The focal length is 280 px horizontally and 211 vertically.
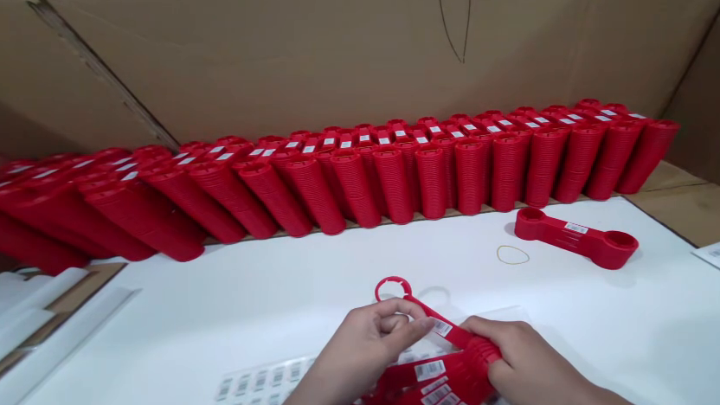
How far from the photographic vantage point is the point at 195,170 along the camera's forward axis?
427 millimetres

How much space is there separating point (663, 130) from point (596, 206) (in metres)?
0.183

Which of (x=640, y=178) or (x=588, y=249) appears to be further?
(x=640, y=178)

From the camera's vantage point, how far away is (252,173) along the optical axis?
1.353 feet

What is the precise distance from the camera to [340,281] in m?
0.430

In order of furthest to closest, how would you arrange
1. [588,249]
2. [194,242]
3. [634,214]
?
[194,242] → [634,214] → [588,249]

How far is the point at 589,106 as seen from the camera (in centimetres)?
39.9

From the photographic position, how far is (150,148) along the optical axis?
0.574 meters

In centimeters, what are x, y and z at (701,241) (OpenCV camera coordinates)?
(47.1, 7.8, 29.2)

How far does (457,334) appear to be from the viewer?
260 millimetres

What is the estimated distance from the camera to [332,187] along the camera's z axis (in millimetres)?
449

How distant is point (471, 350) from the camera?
9.49 inches

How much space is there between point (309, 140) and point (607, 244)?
476mm

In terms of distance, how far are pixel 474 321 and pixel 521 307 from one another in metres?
0.098

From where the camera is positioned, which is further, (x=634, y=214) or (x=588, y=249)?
(x=634, y=214)

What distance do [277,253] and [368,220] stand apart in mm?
156

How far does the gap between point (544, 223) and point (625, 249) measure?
9.9cm

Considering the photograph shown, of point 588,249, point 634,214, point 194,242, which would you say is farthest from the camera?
point 194,242

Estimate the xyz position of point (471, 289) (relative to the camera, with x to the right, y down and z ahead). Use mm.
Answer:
(141, 148, 345)

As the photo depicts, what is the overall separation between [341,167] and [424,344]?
29.7cm

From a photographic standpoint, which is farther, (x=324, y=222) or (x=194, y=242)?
(x=194, y=242)

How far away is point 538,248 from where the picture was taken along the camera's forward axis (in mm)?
363

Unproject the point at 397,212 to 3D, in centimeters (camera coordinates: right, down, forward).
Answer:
(6.3, 2.2, 47.0)
